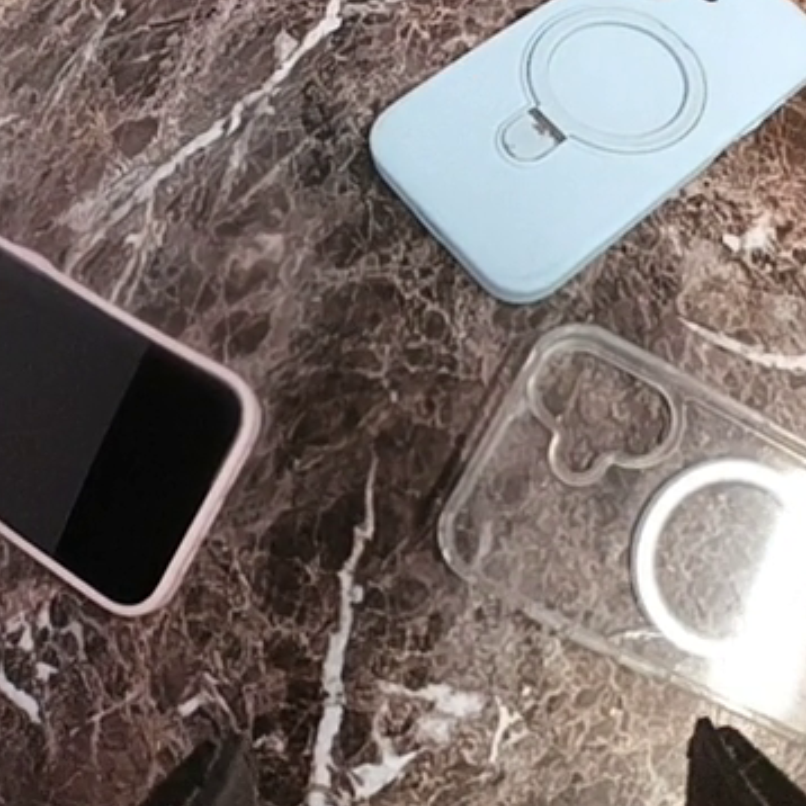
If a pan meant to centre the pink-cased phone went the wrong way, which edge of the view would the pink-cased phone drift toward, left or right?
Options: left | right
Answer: left
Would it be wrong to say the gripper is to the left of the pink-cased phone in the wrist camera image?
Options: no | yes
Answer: yes
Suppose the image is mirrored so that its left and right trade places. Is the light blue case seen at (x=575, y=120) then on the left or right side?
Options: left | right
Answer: left
